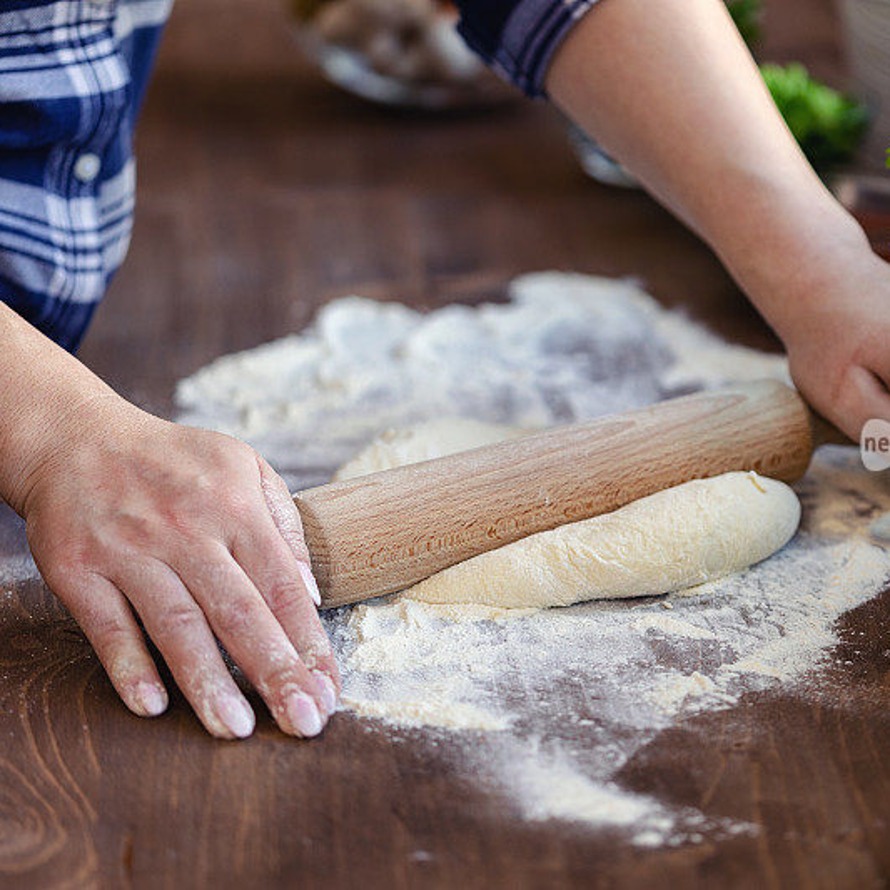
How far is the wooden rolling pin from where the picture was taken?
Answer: 89.1 cm.
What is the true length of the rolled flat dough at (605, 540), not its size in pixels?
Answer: About 19.6 cm.
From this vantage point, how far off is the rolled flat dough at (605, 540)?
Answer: The rolled flat dough at (605, 540) sits about 87.0 cm away.
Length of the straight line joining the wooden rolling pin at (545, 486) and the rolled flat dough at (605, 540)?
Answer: About 4.0 cm, straight-line.
